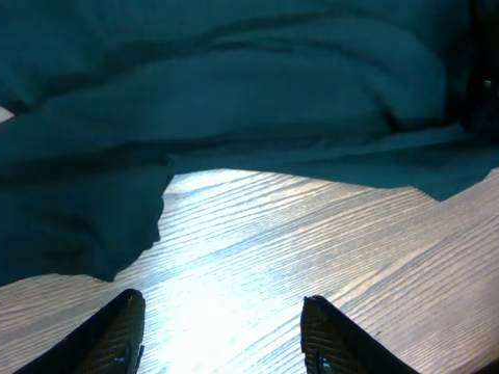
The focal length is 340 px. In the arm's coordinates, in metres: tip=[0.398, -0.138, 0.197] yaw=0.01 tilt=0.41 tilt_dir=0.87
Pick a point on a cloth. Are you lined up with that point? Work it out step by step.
Cloth: pixel (156, 89)
Going straight down, the gripper lands at: (160, 192)
Gap right in the image ≈ -0.002 m
Gap up in the image ≈ 0.083 m
Image right, in the arm's axes = (cos(yaw), sin(yaw)) = (cos(0.01), sin(0.01)) = (1.000, 0.010)
Image up, in the arm's axes = (-sin(yaw), cos(yaw)) = (-0.010, 1.000)
Move = gap right * image right + gap up * image up = -0.002 * (1.000, 0.010) + 0.083 * (-0.010, 1.000) = (-0.003, 0.083) m
New position = tip + move = (0.398, -0.138) + (-0.003, 0.083) = (0.395, -0.055) m
Length of the move = sqrt((-0.003)^2 + 0.083^2) = 0.083 m
Lined up (within 0.02 m)? 0.083 >= 0.02, so no
